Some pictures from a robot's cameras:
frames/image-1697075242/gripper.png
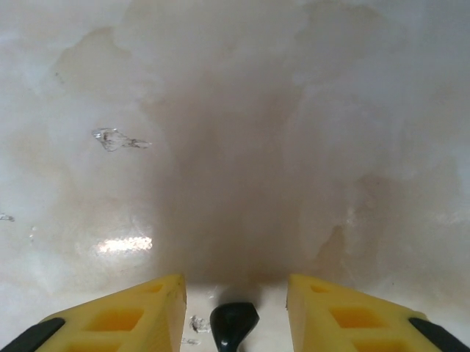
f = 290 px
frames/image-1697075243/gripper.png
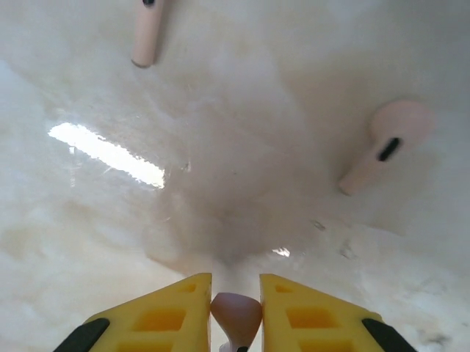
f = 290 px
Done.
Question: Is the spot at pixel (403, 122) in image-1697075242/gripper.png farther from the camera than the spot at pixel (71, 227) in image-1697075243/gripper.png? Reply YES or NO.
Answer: NO

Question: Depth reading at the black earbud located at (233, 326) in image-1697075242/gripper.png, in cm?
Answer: roughly 9 cm

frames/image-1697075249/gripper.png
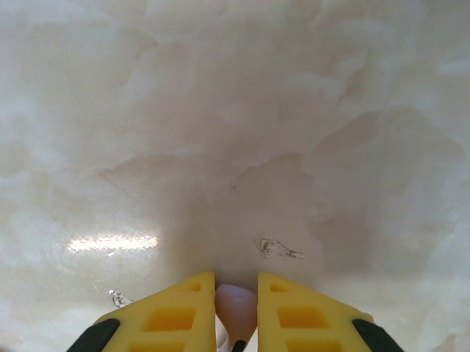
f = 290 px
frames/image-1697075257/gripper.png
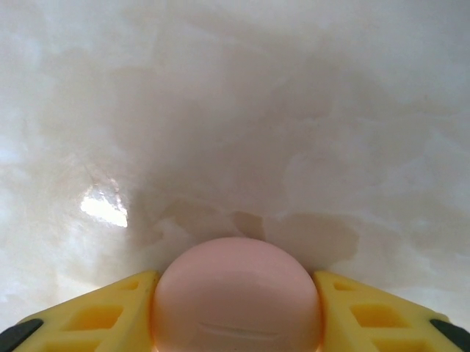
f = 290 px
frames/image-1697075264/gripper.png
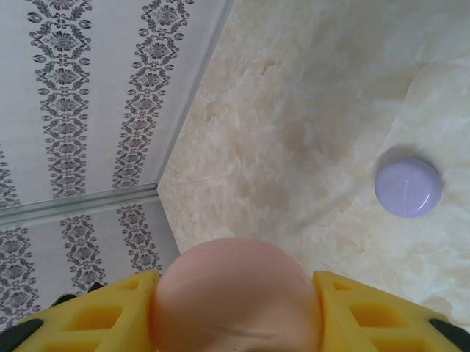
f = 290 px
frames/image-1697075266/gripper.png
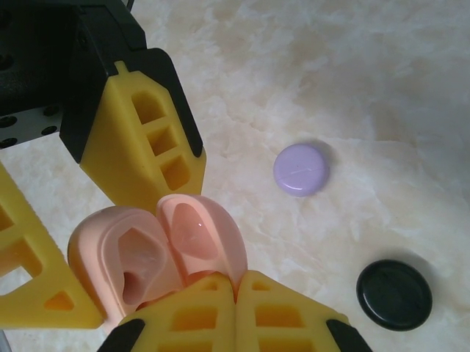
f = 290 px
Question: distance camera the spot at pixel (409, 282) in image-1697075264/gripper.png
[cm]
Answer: roughly 26 cm

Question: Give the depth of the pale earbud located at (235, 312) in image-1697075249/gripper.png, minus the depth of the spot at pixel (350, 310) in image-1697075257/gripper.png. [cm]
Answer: 2 cm

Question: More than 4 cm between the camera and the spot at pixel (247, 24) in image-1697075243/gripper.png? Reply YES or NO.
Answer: YES

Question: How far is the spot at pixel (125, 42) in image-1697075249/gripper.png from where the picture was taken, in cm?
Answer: roughly 7 cm

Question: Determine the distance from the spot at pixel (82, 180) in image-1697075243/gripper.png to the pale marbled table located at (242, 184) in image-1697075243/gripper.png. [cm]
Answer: roughly 5 cm

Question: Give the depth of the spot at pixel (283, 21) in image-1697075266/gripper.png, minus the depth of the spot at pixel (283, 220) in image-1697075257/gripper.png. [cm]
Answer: 25 cm

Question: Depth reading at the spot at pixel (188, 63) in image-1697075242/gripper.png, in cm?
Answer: roughly 8 cm

